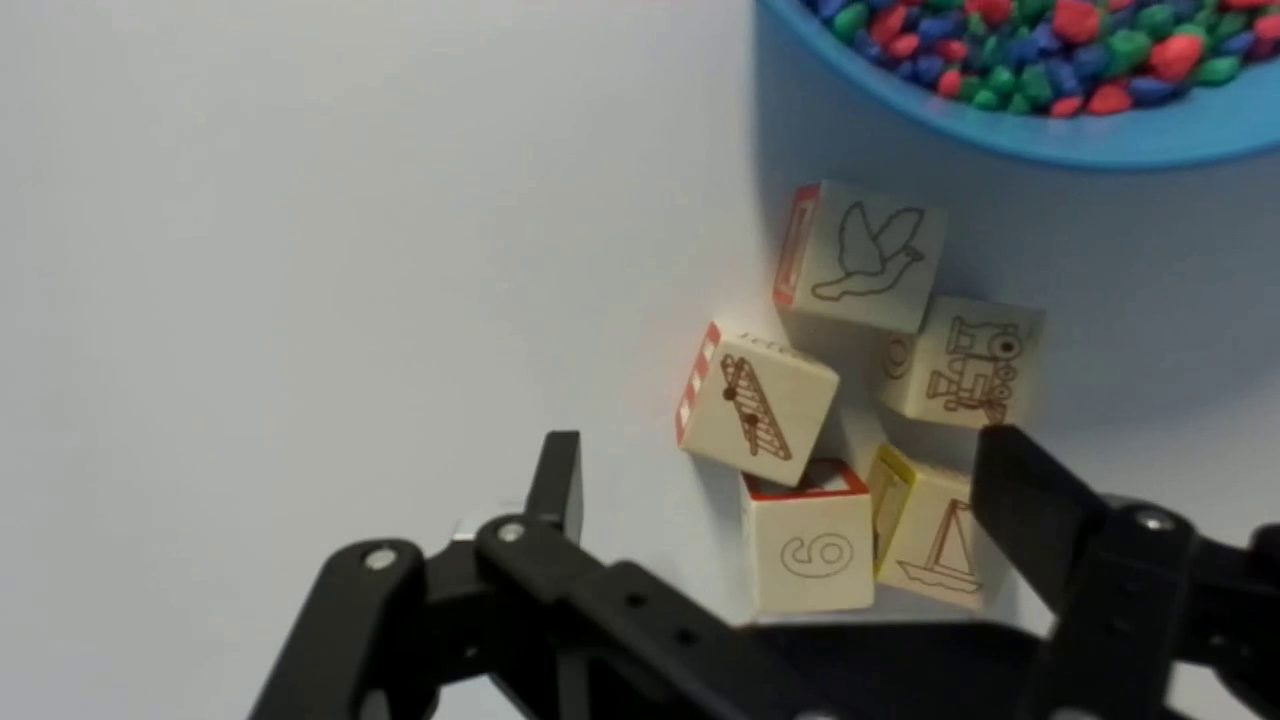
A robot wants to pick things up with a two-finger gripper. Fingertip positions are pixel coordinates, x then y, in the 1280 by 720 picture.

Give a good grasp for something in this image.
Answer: [[693, 576], [983, 447]]

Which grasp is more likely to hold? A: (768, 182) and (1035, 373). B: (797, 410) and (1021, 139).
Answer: A

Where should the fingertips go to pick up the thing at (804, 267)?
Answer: [[760, 181], [1043, 364]]

